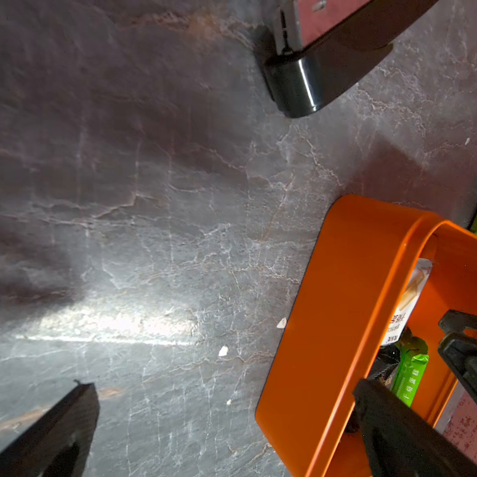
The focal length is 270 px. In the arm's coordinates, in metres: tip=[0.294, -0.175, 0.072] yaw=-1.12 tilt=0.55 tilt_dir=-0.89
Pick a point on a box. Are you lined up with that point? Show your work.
Box: pixel (347, 294)
Going straight down, the gripper lands at: (169, 306)
Gap right in the image ≈ 0.098 m
Gap up in the image ≈ -0.004 m
Image right, in the arm's axes = (cos(yaw), sin(yaw)) = (cos(-1.12), sin(-1.12)) = (0.436, -0.900)
Image up, in the arm's axes = (-sin(yaw), cos(yaw)) = (0.900, 0.436)
Move = gap right × image right + gap up × image up = 0.098 × (0.436, -0.900) + (-0.004) × (0.900, 0.436) = (0.039, -0.090) m
Target = tip + move = (0.294, -0.175) + (0.039, -0.090) = (0.333, -0.265) m
Length of the move = √(0.039² + (-0.090)²) = 0.098 m
Lined up (within 0.02 m)? 0.098 ≥ 0.02, so no
